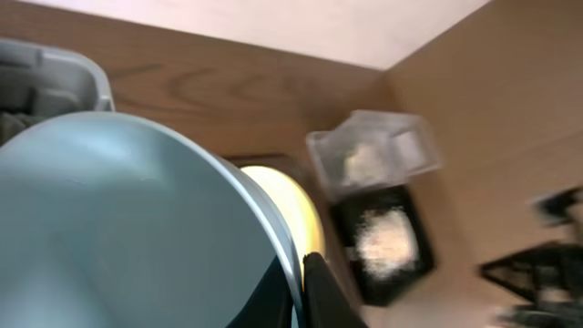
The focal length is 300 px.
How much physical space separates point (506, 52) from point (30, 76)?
953mm

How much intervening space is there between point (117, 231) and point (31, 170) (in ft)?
0.12

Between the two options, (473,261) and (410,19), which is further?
(473,261)

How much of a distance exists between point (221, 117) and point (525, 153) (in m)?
0.78

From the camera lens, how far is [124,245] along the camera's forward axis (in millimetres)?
121

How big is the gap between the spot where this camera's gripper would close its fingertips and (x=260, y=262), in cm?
1.7

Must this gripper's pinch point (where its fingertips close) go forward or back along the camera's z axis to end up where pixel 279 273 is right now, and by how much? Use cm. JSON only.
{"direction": "back", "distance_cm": 1.7}

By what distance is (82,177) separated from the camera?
10.8 cm

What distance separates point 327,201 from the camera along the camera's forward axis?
0.52 meters

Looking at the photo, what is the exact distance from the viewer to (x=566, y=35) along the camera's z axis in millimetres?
687

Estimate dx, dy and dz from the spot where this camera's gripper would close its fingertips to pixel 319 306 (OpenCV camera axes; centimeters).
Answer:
(0.6, -0.4, -3.3)

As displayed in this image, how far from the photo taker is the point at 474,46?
2.646ft

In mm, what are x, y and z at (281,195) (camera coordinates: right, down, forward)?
(-17, 44, 424)

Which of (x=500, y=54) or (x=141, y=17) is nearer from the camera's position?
(x=141, y=17)

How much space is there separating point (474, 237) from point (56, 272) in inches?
39.27

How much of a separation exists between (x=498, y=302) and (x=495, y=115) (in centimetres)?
54.6

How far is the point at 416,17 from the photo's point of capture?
0.72 meters

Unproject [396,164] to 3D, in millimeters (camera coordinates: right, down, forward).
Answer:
(243, 0, 699)

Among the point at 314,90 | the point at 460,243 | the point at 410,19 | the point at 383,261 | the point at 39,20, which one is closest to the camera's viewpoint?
the point at 39,20

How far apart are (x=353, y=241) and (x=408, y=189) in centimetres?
22.7

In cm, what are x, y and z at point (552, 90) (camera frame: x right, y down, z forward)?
(63.1, -18.0, 71.3)

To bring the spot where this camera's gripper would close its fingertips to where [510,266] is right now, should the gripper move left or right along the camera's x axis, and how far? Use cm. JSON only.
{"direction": "right", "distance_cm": 27.1}

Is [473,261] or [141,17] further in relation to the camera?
[473,261]

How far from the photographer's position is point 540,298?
1.096ft

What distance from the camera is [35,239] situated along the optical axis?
4.27 inches

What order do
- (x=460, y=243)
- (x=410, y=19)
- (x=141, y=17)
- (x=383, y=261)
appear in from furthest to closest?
(x=460, y=243) → (x=410, y=19) → (x=383, y=261) → (x=141, y=17)

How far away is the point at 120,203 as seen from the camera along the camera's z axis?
4.57 inches
